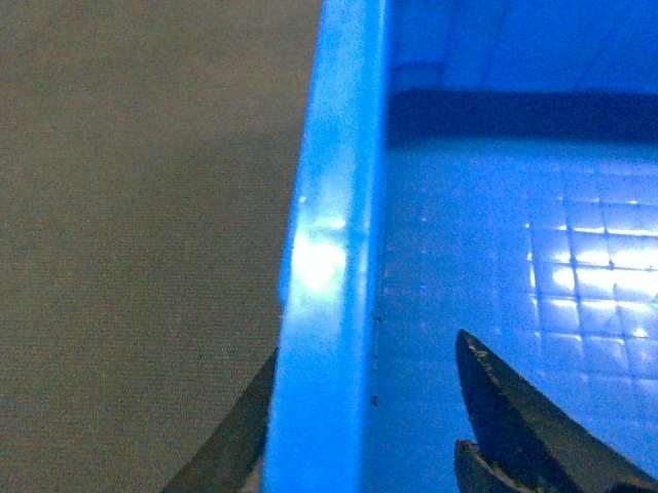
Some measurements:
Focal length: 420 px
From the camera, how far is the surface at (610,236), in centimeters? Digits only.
24.4
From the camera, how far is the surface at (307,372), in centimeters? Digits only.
7.1
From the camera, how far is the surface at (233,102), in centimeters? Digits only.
31.6
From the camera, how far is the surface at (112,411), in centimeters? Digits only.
21.8
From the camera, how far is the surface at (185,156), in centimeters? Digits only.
29.3
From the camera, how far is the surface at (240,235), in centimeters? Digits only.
26.0
